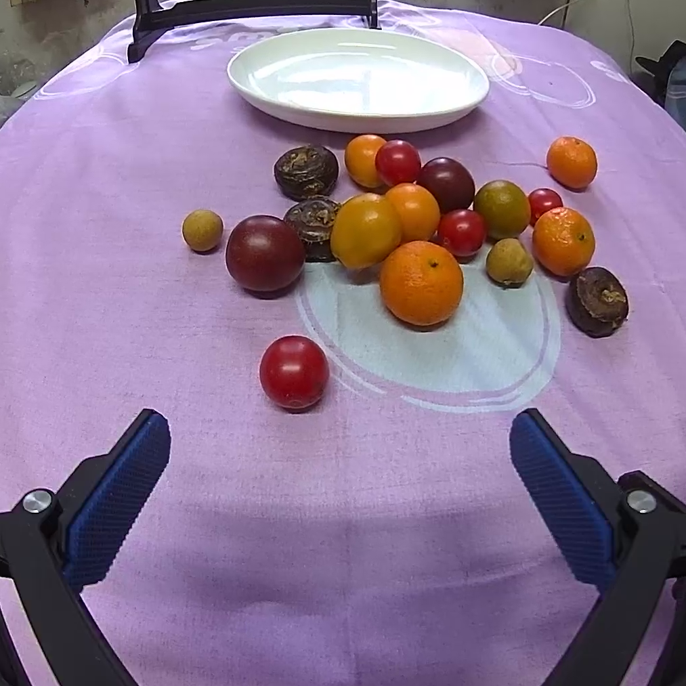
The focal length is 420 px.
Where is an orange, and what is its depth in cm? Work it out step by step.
Position in the image: (421, 282)
Edges: (421, 241), (421, 326)
Size in pixels = 326 - 241 = 85 px
True size ≈ 4.2 cm
Distance = focal length · true size / size in pixels = 420 · 4.2 / 85 = 20.8 cm
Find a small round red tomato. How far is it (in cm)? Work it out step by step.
Position in the image: (294, 370)
Edges: (280, 406), (308, 338)
Size in pixels = √((308 - 280)² + (406 - 338)²) = 74 px
True size ≈ 3.2 cm
Distance = focal length · true size / size in pixels = 420 · 3.2 / 74 = 18.2 cm
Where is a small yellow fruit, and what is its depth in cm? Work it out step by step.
Position in the image: (203, 229)
Edges: (202, 209), (202, 252)
Size in pixels = 252 - 209 = 43 px
True size ≈ 2.5 cm
Distance = focal length · true size / size in pixels = 420 · 2.5 / 43 = 24.4 cm
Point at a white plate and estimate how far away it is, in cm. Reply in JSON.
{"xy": [328, 80], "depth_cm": 38.8}
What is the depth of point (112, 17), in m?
0.93
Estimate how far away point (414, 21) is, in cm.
54.0
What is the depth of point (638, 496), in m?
0.06
